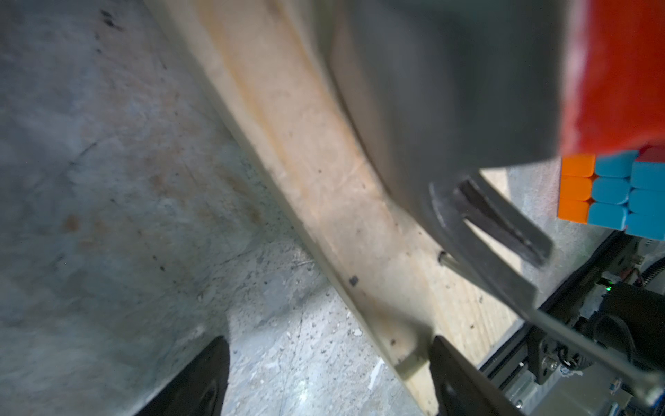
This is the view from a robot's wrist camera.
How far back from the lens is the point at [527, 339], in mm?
approx. 224 mm
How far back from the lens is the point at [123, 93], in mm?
approx. 71 mm
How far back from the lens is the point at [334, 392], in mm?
approx. 134 mm
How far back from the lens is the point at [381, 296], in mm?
approx. 79 mm
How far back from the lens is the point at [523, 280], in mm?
approx. 65 mm
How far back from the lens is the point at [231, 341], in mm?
approx. 102 mm
